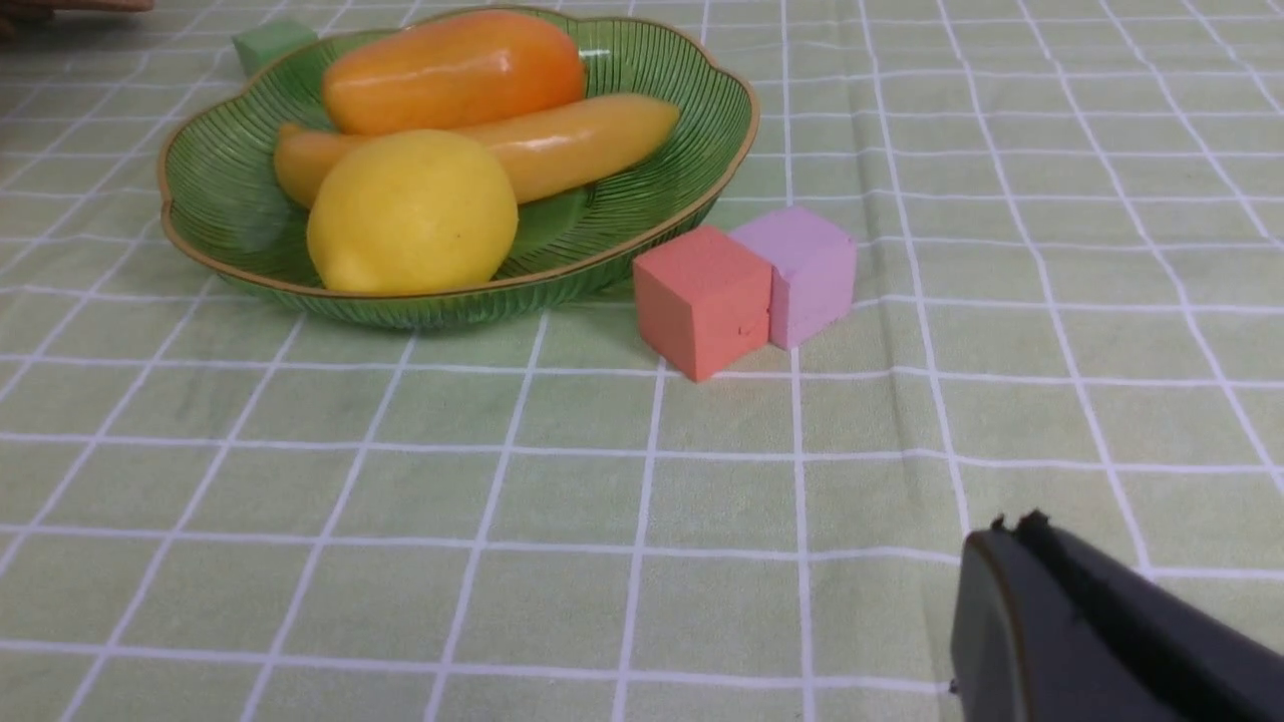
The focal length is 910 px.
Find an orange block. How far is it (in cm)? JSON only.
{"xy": [702, 279], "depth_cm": 30.6}
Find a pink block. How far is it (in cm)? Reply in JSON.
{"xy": [790, 237], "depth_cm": 32.5}
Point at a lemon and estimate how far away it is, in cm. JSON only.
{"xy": [412, 222], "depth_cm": 29.9}
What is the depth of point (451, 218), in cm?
30.7
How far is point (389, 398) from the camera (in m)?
0.32
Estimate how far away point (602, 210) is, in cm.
40.7
